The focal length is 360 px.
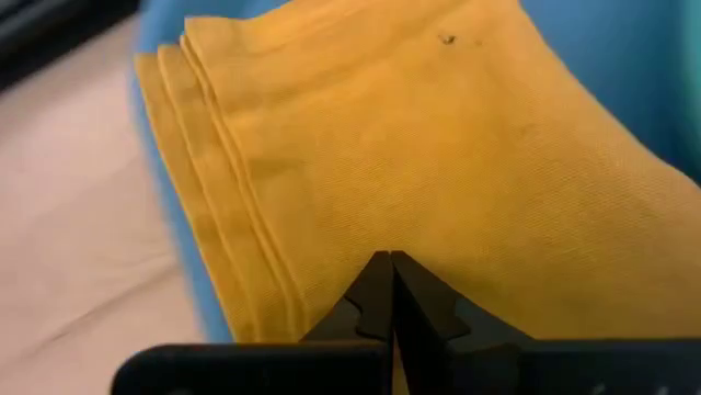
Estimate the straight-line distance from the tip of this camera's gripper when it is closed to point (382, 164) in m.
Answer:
0.032

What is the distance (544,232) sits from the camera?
99 millimetres

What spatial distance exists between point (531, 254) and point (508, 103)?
4.6 centimetres

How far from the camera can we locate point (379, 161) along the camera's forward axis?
0.115m

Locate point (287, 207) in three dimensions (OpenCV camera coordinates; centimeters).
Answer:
(-2.1, 0.2, 11.6)

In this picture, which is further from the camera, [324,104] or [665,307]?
[324,104]

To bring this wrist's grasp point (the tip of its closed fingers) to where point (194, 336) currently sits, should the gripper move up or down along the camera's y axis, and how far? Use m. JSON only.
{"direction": "down", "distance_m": 0.026}

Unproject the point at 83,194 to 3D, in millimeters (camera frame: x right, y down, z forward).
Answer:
(-107, -3, 140)

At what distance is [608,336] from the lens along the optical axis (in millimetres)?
92

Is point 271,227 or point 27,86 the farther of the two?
point 27,86

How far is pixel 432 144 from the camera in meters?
0.114

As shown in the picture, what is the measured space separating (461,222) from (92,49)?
0.171 m

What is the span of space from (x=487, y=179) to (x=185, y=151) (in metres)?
0.104

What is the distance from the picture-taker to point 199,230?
0.119 meters

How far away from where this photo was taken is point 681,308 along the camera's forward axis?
3.51 inches

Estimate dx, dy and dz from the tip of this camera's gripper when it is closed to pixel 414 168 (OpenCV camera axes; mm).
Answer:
(9, -30, 3)

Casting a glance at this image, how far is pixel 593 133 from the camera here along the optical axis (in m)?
0.101

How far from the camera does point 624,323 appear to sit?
0.092 metres

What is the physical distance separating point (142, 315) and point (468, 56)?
0.470 feet

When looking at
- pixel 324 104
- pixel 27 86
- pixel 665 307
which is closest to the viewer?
pixel 665 307

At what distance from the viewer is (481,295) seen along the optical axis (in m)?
0.101

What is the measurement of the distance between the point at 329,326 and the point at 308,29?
111mm

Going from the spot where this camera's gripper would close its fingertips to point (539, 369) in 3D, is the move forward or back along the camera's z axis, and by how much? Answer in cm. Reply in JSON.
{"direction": "back", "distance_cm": 7.4}

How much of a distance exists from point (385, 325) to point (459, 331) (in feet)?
0.042

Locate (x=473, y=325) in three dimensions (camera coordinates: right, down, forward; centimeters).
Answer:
(2.1, 2.2, 6.2)

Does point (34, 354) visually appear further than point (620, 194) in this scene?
Yes

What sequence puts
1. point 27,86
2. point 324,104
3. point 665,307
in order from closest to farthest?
point 665,307 → point 324,104 → point 27,86
